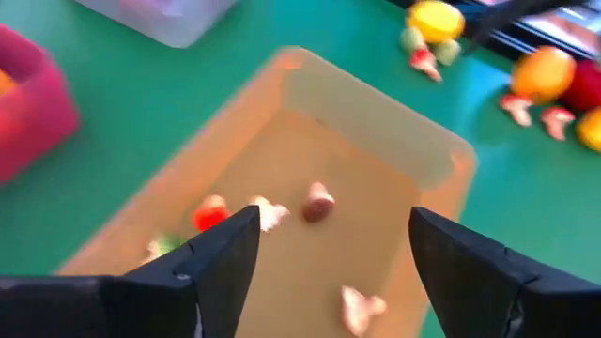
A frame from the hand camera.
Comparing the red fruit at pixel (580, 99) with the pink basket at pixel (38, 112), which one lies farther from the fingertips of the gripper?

the red fruit

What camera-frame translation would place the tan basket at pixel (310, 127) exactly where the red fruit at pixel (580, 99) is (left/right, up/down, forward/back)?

right 33.1 cm, up 4.3 cm and forward 5.3 cm

